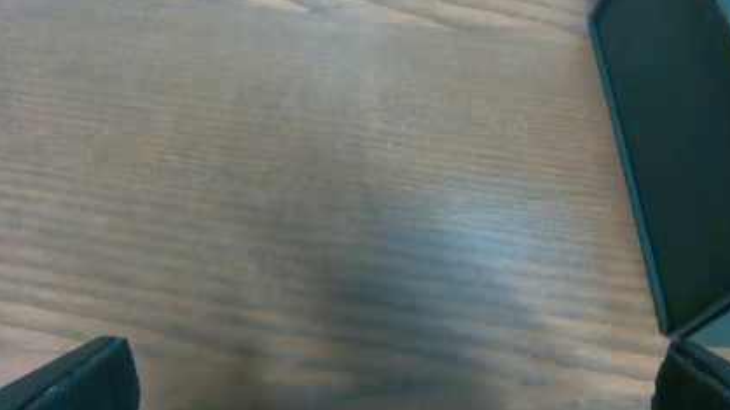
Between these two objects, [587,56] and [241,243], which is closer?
[241,243]

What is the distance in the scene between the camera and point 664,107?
224 mm

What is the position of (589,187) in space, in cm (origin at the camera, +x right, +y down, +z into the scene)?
(10.0, -0.8, 24.8)

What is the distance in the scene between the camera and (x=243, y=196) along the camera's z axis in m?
0.234

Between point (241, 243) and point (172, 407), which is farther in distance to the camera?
point (241, 243)

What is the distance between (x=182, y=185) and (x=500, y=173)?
0.135 m

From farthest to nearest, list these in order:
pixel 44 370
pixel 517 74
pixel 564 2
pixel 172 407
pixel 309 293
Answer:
pixel 564 2, pixel 517 74, pixel 309 293, pixel 172 407, pixel 44 370

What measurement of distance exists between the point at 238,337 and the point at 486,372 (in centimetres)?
8.9

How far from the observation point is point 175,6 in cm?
28.7

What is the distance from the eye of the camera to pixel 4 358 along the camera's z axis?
196 mm

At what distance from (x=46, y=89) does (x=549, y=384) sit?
24.3 centimetres

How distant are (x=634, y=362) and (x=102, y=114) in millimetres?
239

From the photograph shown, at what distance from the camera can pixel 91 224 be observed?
223mm

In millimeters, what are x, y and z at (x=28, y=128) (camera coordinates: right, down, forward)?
(-141, -33, 243)

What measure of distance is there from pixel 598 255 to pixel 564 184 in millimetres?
36

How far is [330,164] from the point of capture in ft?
0.801

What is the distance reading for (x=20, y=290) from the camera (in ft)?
0.682

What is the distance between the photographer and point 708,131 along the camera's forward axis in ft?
0.635

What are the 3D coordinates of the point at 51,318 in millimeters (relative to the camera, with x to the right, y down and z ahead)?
(-109, 39, 204)

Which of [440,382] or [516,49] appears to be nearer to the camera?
[440,382]

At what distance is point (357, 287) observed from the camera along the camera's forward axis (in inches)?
8.55

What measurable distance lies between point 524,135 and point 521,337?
0.318 ft

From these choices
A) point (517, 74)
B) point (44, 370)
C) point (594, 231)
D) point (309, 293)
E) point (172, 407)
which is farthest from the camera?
point (517, 74)
